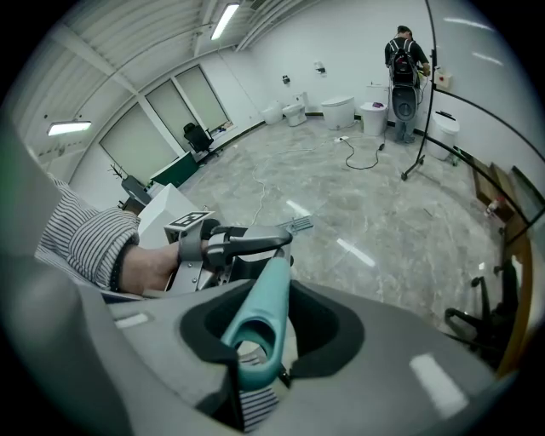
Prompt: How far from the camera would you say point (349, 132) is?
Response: Approximately 5.5 ft

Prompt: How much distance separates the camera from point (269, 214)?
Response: Approximately 3.9 ft

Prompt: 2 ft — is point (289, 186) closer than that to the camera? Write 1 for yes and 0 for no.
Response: 0

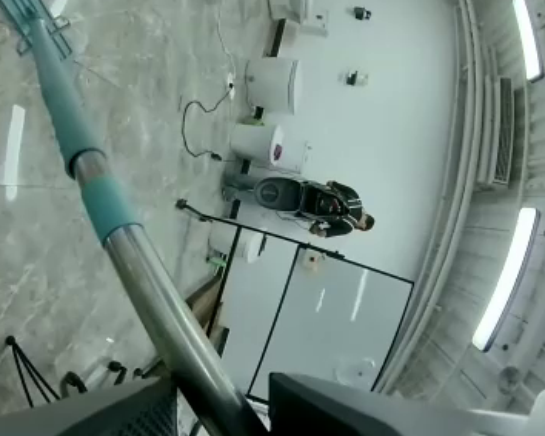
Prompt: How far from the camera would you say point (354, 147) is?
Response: Approximately 9.4 ft

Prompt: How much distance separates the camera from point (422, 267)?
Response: Approximately 8.9 ft

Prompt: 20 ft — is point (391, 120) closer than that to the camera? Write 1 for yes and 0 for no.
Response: 1

